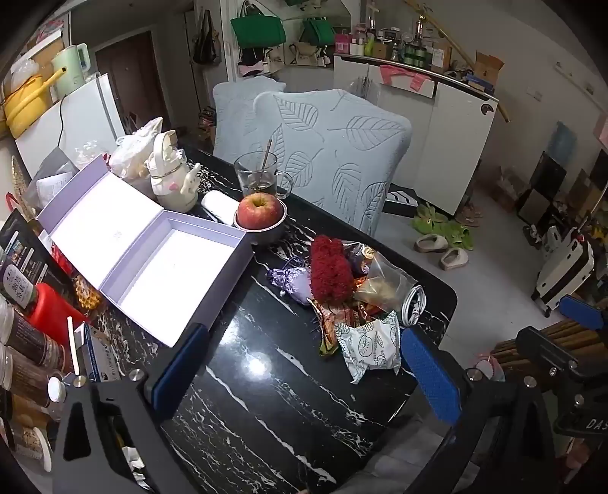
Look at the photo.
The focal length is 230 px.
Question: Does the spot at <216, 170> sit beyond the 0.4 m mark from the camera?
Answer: yes

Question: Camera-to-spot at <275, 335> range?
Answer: It's 0.330 m away.

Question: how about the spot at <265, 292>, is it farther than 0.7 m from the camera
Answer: no

